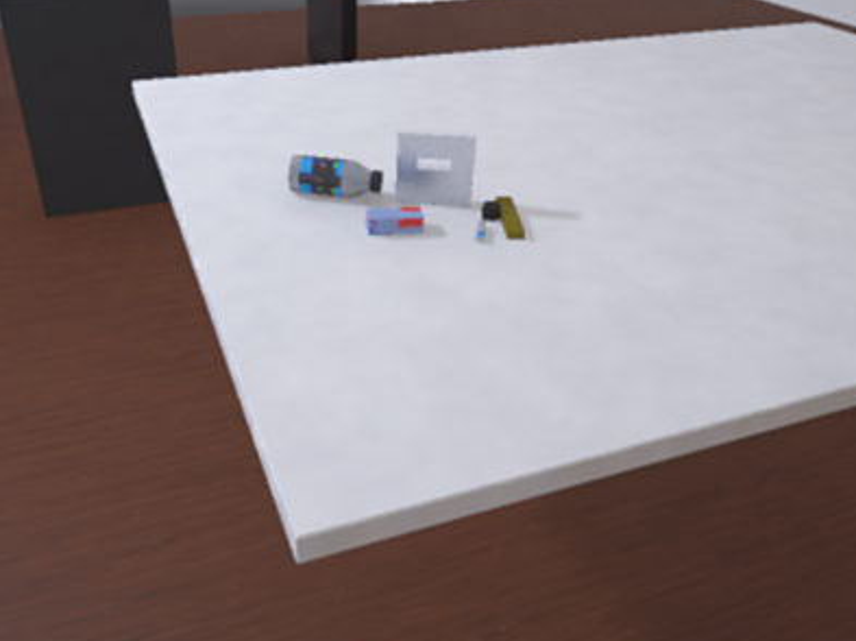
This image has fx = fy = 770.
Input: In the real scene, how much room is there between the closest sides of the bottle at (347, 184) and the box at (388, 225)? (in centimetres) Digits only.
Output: 6.0
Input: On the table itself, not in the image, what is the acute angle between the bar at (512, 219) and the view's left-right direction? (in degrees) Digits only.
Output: 86
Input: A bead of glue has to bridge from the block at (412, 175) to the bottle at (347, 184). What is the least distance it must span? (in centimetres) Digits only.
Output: 1.9
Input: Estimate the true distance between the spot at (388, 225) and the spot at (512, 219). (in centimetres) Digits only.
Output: 16.2
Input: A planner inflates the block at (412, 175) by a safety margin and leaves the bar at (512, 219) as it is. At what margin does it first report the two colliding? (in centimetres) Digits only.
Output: 3.3
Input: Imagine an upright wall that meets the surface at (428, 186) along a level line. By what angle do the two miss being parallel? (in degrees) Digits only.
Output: 0
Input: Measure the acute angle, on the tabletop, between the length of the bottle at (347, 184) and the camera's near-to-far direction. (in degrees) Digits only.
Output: 84
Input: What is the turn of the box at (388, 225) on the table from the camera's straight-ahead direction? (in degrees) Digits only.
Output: 76
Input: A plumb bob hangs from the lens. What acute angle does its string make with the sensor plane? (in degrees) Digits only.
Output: 34
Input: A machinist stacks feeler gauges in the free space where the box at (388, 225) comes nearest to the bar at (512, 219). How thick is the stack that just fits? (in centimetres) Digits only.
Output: 10.4
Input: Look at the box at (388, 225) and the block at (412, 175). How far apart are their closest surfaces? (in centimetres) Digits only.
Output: 5.7
